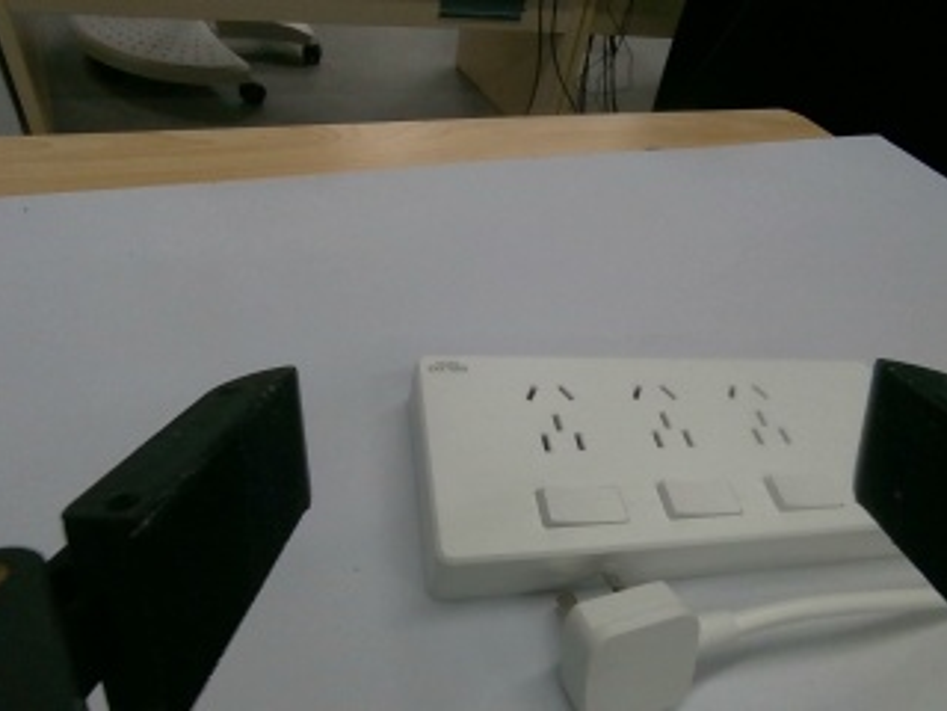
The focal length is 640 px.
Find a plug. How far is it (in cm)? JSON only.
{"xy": [631, 629], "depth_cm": 17.1}
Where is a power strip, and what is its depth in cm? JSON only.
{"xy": [637, 469], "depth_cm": 22.6}
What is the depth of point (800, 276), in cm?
39.7
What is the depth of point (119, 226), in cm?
29.8
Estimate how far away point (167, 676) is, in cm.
6.4
